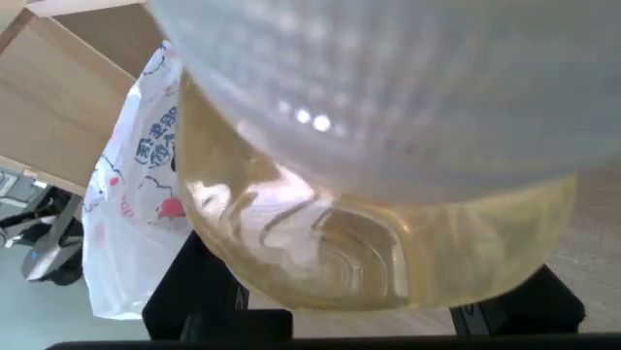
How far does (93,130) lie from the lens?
712 millimetres

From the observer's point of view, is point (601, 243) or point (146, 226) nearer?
point (601, 243)

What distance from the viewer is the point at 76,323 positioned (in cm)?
153.7

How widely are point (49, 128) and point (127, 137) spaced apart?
0.426 m

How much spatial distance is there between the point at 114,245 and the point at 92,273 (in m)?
0.039

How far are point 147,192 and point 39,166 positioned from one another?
15.13 inches

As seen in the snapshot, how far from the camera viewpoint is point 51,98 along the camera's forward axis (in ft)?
2.099

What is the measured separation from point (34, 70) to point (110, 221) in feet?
1.414

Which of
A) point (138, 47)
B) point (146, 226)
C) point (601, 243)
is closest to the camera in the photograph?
point (601, 243)

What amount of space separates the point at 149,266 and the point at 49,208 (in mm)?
1690

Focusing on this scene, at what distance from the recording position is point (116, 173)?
38.6 cm

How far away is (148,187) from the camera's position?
1.530ft

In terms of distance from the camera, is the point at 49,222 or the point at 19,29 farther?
the point at 49,222

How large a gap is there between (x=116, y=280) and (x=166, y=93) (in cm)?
24.2

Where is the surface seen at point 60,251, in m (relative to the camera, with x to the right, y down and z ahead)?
(-1.208, 0.368, 1.525)

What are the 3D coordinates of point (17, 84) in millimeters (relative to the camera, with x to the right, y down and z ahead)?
(-555, -173, 598)

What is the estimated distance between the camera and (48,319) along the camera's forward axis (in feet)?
5.359

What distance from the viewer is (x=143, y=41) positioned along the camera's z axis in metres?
0.708

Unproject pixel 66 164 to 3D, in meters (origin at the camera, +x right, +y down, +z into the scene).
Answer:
(-0.536, -0.023, 0.693)

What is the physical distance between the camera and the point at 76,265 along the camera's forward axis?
1.596m

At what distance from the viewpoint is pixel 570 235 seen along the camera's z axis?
29.0 cm

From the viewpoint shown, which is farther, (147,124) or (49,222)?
(49,222)

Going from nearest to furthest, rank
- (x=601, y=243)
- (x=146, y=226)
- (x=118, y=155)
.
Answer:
(x=601, y=243) → (x=118, y=155) → (x=146, y=226)
